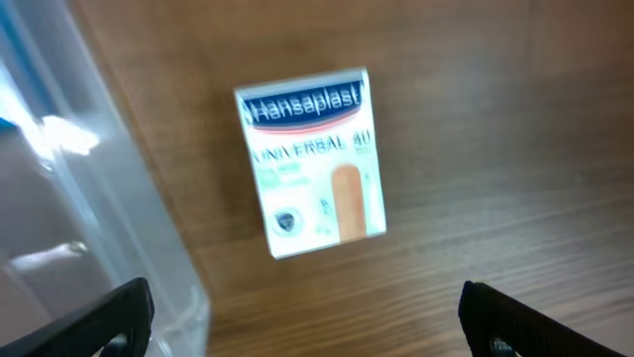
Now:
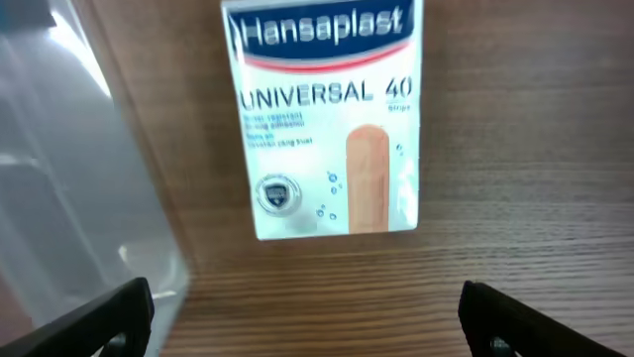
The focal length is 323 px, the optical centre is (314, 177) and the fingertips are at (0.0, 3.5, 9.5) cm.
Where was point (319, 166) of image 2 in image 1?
[313, 196]
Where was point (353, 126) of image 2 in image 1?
[334, 166]
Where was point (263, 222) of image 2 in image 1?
[276, 243]
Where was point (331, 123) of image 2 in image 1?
[319, 165]
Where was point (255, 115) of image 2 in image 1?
[266, 166]
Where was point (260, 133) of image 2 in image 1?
[269, 178]
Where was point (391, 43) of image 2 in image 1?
[353, 110]
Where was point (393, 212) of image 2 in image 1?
[369, 222]
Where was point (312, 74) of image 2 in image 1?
[303, 135]
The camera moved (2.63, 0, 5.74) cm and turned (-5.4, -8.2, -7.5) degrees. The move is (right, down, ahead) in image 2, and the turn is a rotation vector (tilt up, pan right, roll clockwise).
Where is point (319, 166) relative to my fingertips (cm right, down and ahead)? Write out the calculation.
Same point in image 1: (313, 196)
Lens distortion: small
Without the rotation = (313, 196) rotated by (5.4, 8.2, 7.5) degrees = (359, 168)
Shift in x = 359 − 319 = 40 px
Pixels from centre = 359 − 314 = 45 px
Depth = (focal length × move right − pixels from centre × move ahead) ÷ shift = (323 × 2.63 − 45 × 5.74) ÷ 40 = (849.49 − 258.3) ÷ 40 = 591.19 ÷ 40 = 14.8 cm
Right of the camera = (x − centre x) × depth ÷ focal length = (319 − 314) × 14.8 ÷ 323 = 0.2 cm
Down from the camera = (y − centre y) × depth ÷ focal length = (166 − 177) × 14.8 ÷ 323 = -0.5 cm
Offset = (right, down, depth) − fingertips = (0.2, -0.5, 14.8) − (0.0, 3.5, 9.5) = (0.2, -4.0, 5.3) cm
Between the fingers? no
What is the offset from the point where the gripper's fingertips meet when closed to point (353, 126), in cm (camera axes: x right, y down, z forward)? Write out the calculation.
Same point in image 1: (334, 166)
Lens distortion: small
Without the rotation = (334, 166) rotated by (5.4, 8.2, 7.5) degrees = (385, 141)
Shift in x = 385 − 353 = 32 px
Pixels from centre = 385 − 314 = 71 px
Depth = (focal length × move right − pixels from centre × move ahead) ÷ shift = (323 × 2.63 − 71 × 5.74) ÷ 32 = (849.49 − 407.54) ÷ 32 = 441.95 ÷ 32 = 13.8 cm
Right of the camera = (x − centre x) × depth ÷ focal length = (353 − 314) × 13.8 ÷ 323 = 1.7 cm
Down from the camera = (y − centre y) × depth ÷ focal length = (126 − 177) × 13.8 ÷ 323 = -2.2 cm
Offset = (right, down, depth) − fingertips = (1.7, -2.2, 13.8) − (0.0, 3.5, 9.5) = (1.7, -5.7, 4.3) cm
Between the fingers? no
